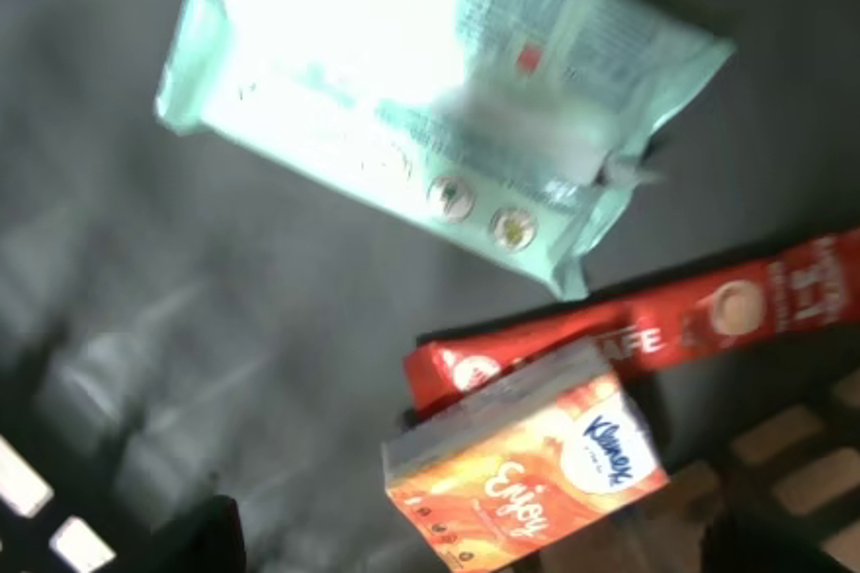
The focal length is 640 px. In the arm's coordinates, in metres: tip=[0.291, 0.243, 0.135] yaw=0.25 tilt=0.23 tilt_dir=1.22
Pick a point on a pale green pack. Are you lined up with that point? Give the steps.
Pale green pack: pixel (460, 85)
Where the gripper would land: (420, 319)
Offset right in the image ≈ 0.011 m
Offset up in the image ≈ 0.071 m
Image right, in the arm's axes = (cos(yaw), sin(yaw)) = (cos(0.25), sin(0.25)) = (0.969, 0.247)
Image up, in the arm's axes = (-sin(yaw), cos(yaw)) = (-0.247, 0.969)
Move = offset right · image right + offset up · image up = 0.011 · (0.969, 0.247) + 0.071 · (-0.247, 0.969) = (-0.007, 0.072) m
Target = tip + move = (0.291, 0.243) + (-0.007, 0.072) = (0.284, 0.315) m
Length of the move = √((-0.007)² + 0.072²) = 0.072 m
Lined up (within 0.02 m)? 0.072 ≥ 0.02, so no
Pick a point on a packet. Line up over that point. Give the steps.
Packet: pixel (804, 290)
Where the gripper would land: (420, 319)
Offset right in the image ≈ 0.124 m
Offset up in the image ≈ 0.011 m
Image right, in the arm's axes = (cos(yaw), sin(yaw)) = (cos(0.25), sin(0.25)) = (0.969, 0.247)
Image up, in the arm's axes = (-sin(yaw), cos(yaw)) = (-0.247, 0.969)
Move = offset right · image right + offset up · image up = 0.124 · (0.969, 0.247) + 0.011 · (-0.247, 0.969) = (0.117, 0.041) m
Target = tip + move = (0.291, 0.243) + (0.117, 0.041) = (0.408, 0.284) m
Length of the move = √(0.117² + 0.041²) = 0.124 m
Lined up already (within 0.02 m)? 0.124 ≥ 0.02, so no
